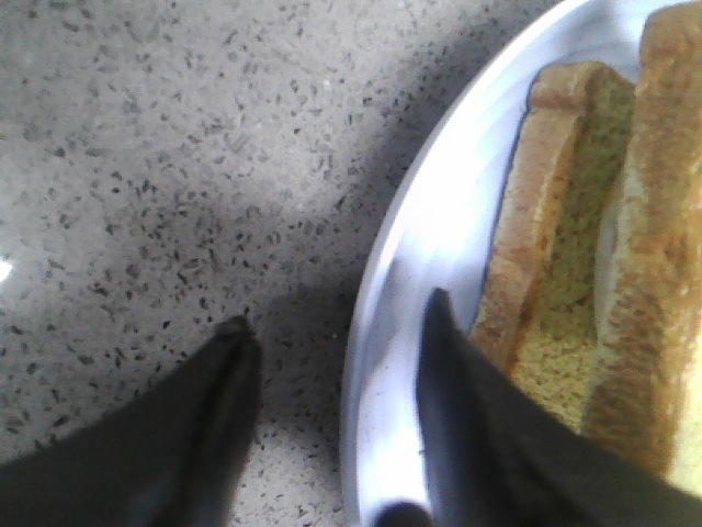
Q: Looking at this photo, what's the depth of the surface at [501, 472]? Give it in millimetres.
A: around 76 millimetres
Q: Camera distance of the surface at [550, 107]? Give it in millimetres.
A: around 147 millimetres
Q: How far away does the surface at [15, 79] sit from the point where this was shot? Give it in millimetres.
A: around 110 millimetres
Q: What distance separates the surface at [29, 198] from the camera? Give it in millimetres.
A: around 113 millimetres
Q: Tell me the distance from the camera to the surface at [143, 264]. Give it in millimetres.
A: around 124 millimetres
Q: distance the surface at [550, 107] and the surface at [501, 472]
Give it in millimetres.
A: around 104 millimetres
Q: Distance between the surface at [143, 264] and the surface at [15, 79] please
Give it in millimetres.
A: around 45 millimetres
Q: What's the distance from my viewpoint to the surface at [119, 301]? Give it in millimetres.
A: around 122 millimetres
